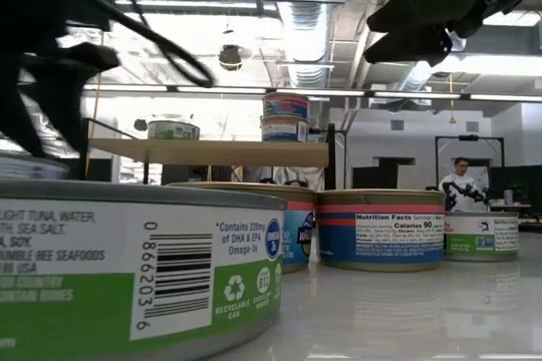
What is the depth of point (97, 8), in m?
0.249
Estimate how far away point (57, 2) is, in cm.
22.4
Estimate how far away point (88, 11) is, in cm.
24.1
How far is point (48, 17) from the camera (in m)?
0.240
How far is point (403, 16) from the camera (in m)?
0.259
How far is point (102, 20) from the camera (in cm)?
25.5
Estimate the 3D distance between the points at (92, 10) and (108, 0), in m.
0.025
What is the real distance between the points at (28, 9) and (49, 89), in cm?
8.1
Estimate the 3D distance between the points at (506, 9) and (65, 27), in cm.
39.4
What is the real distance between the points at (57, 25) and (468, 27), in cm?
35.8
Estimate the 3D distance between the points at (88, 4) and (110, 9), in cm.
2.8
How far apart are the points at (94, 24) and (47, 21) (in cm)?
3.4
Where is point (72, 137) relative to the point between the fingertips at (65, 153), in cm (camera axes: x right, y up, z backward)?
-0.4, 1.5, -1.3
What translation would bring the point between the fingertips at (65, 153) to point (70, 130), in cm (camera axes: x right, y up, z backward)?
-0.5, 2.1, -1.2
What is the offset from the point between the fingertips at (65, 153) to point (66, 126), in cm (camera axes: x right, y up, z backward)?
-0.8, 2.5, -1.2
